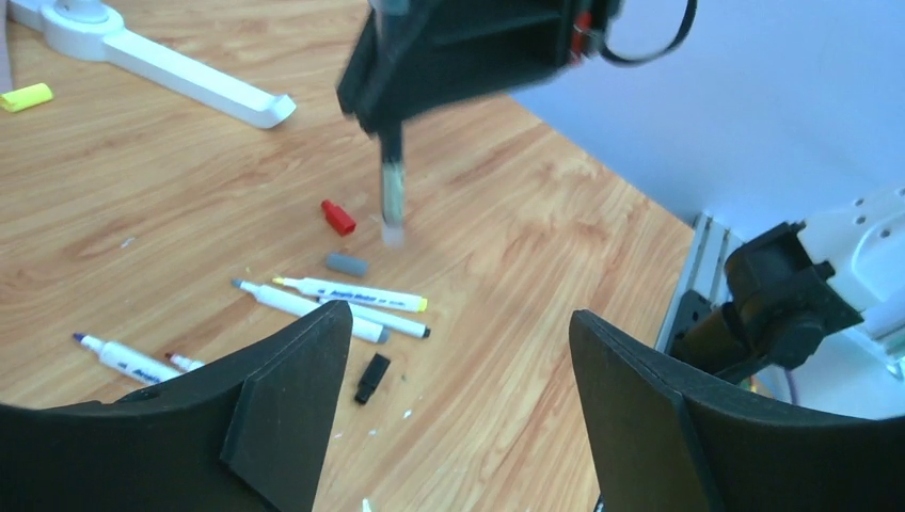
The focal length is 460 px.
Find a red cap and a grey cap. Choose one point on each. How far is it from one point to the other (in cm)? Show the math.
Red cap: at (340, 221), depth ~ 37.4 cm
Grey cap: at (344, 264), depth ~ 35.1 cm
Gap across the image ~ 3.5 cm
Depth gap = 37.4 - 35.1 = 2.3 cm
Straight-line distance = sqrt(gap across the image**2 + depth gap**2) = sqrt(3.5**2 + 2.3**2) = 4.2 cm
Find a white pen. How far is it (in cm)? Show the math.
Pixel: (315, 290)
Opposite edges: (272, 280), (426, 305)
Apparent span = sqrt((426 - 272)**2 + (305 - 280)**2) = 156 px
Real span ~ 11.3 cm
Depth = focal length * real span / apparent span = 460 * 11.3 / 156 = 33.3 cm
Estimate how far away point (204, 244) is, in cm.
32.4
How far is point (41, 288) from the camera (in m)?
0.264
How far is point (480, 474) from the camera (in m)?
0.294
